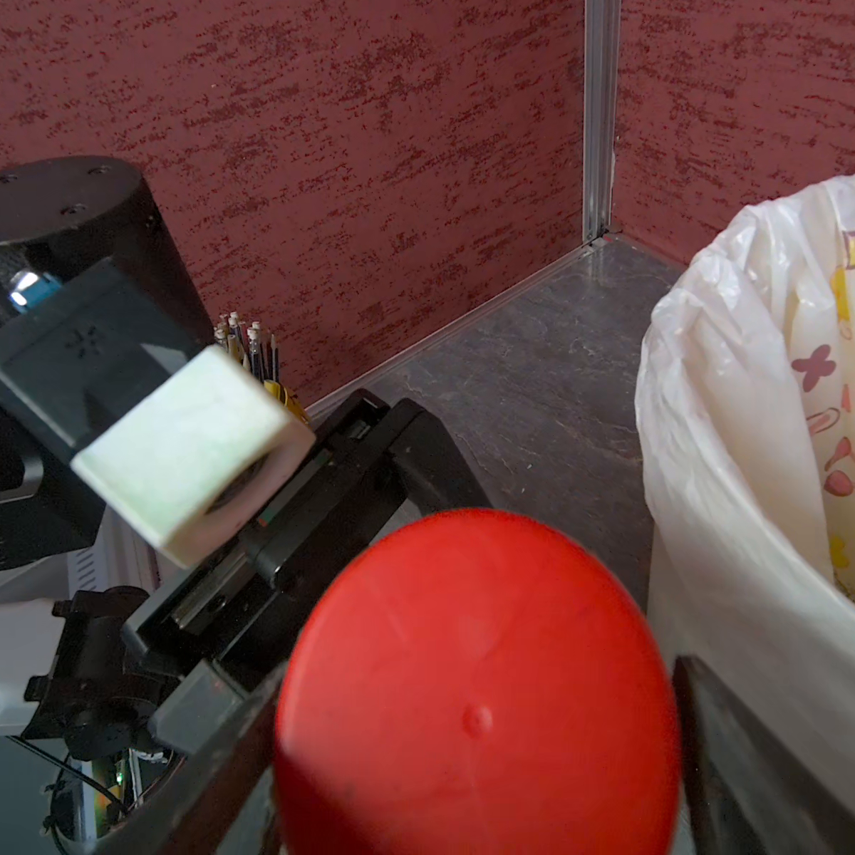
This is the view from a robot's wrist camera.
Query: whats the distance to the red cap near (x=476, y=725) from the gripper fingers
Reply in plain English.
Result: Distance from the claw tips to the red cap is estimated at 3.0 centimetres.
